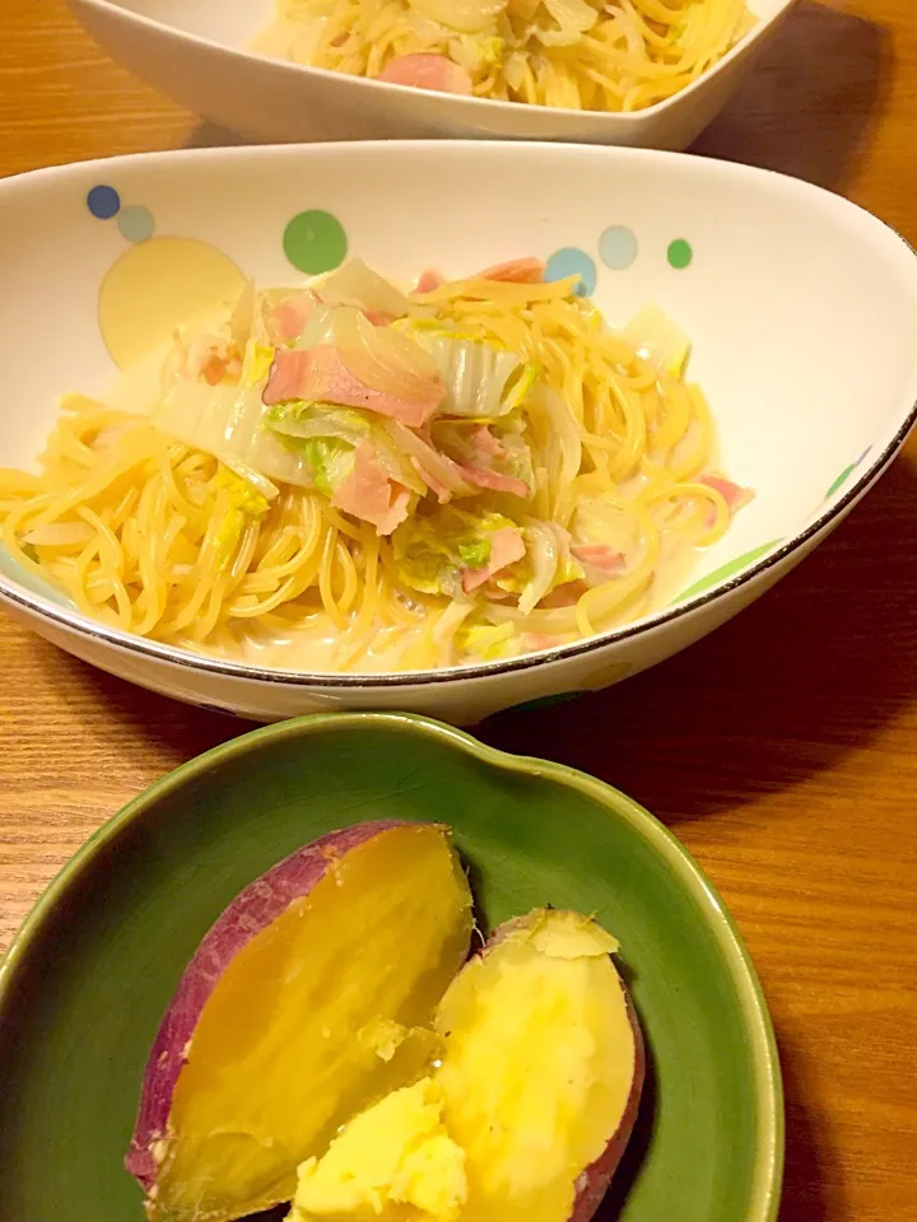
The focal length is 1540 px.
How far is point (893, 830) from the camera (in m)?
0.370
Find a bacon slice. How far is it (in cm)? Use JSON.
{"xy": [339, 386], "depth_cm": 38.0}
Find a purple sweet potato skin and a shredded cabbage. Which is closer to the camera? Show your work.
Purple sweet potato skin: pixel (212, 970), depth ≈ 30.8 cm
Shredded cabbage: pixel (229, 429), depth ≈ 40.2 cm
Comparison: 30.8 < 40.2
Answer: purple sweet potato skin
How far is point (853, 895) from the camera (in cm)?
36.2
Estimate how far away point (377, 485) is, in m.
0.381
